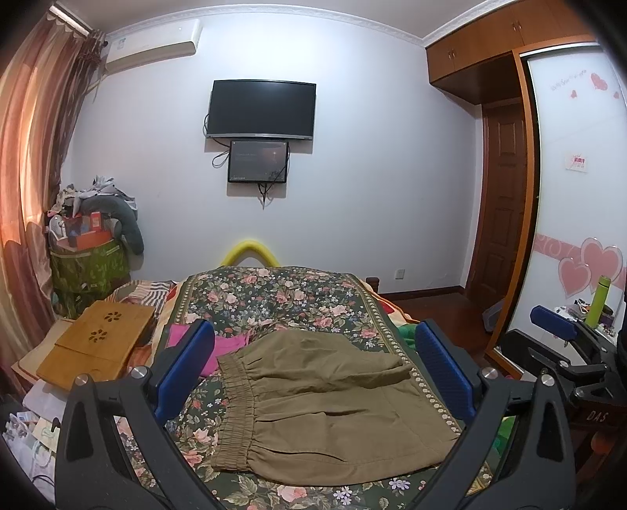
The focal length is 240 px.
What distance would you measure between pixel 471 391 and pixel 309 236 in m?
1.737

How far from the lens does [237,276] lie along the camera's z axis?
95.5 cm

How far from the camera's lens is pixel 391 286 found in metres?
2.092

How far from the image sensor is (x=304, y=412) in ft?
1.049

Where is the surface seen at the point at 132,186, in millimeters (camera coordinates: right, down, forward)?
(-1357, -498, 1370)

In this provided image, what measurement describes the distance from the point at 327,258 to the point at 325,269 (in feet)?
0.290

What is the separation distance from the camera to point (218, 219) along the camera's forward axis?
1601 millimetres

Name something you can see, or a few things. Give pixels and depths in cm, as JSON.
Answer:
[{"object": "floral bedspread", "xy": [274, 298], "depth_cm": 89.5}, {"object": "folded olive-khaki cotton pants", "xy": [329, 404], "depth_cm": 36.4}]

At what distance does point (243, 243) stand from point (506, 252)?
2.263 meters

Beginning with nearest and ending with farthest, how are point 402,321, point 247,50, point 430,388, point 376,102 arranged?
point 430,388, point 402,321, point 247,50, point 376,102

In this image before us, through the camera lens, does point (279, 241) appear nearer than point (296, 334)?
No

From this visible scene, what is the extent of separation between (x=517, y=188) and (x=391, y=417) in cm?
221.5

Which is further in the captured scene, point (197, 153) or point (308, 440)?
point (197, 153)

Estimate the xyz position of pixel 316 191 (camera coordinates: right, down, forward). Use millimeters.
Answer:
(14, -446, 1706)

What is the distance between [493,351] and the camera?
3.791 feet

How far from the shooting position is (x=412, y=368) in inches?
18.60

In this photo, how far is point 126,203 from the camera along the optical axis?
129.5cm

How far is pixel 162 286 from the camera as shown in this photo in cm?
101.4
